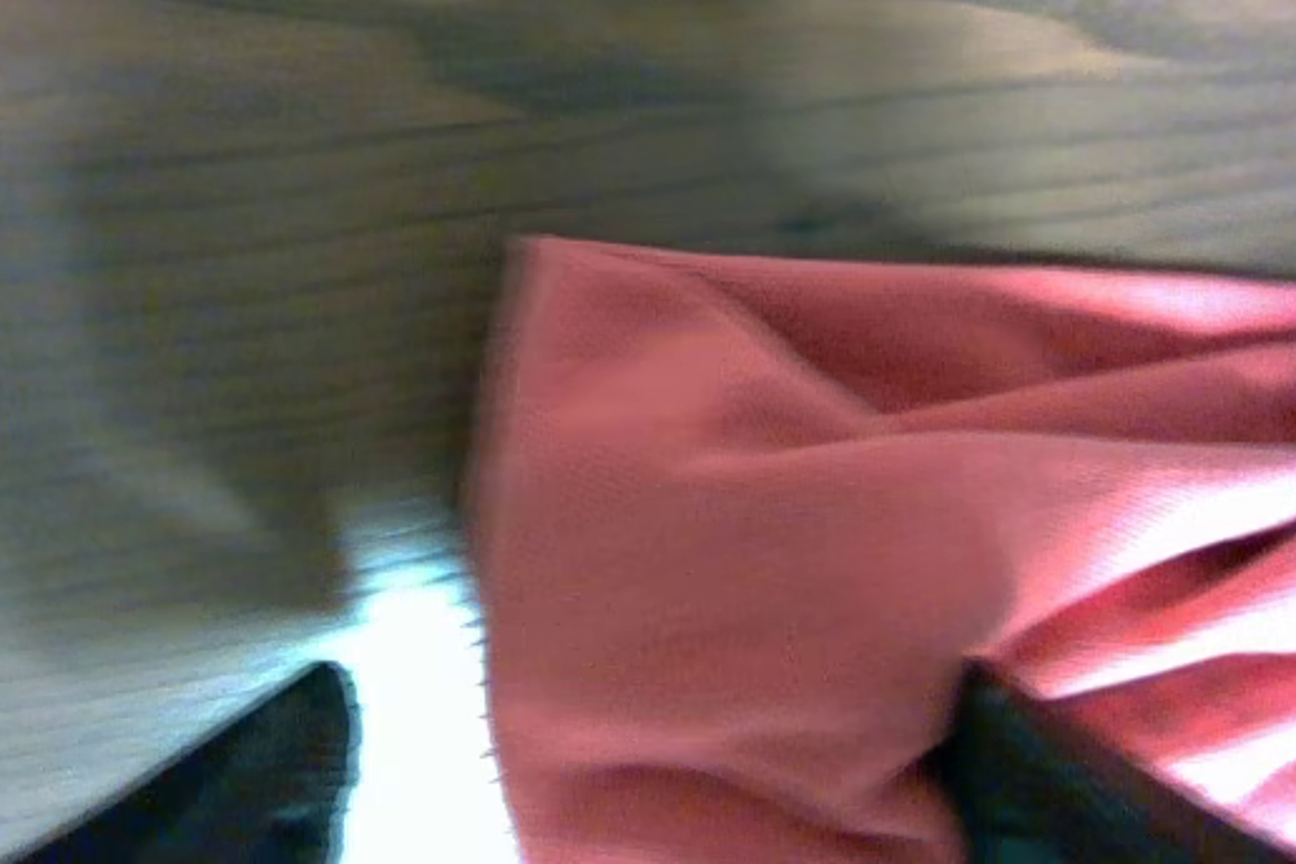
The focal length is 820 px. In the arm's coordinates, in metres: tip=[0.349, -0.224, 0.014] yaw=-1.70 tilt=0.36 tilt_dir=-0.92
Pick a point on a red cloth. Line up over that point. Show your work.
Red cloth: pixel (850, 473)
Spot straight below the gripper: (637, 701)
Offset right in the image ≈ 0.024 m
Offset up in the image ≈ 0.027 m
Image right, in the arm's axes = (cos(yaw), sin(yaw)) = (cos(-1.70), sin(-1.70)) = (-0.129, -0.992)
Image up, in the arm's axes = (-sin(yaw), cos(yaw)) = (0.992, -0.129)
Move = offset right · image right + offset up · image up = 0.024 · (-0.129, -0.992) + 0.027 · (0.992, -0.129) = (0.024, -0.027) m
New position = tip + move = (0.349, -0.224) + (0.024, -0.027) = (0.373, -0.251) m
Length of the move = √(0.024² + (-0.027)²) = 0.036 m
Already lined up (within 0.02 m)? 0.036 ≥ 0.02, so no
